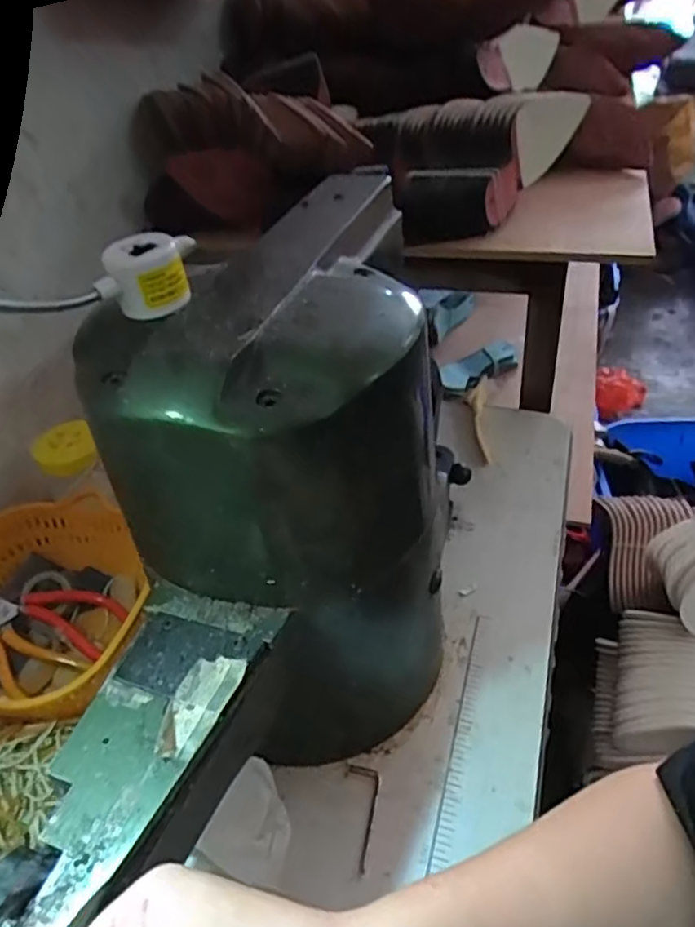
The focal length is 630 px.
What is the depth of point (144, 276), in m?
0.328
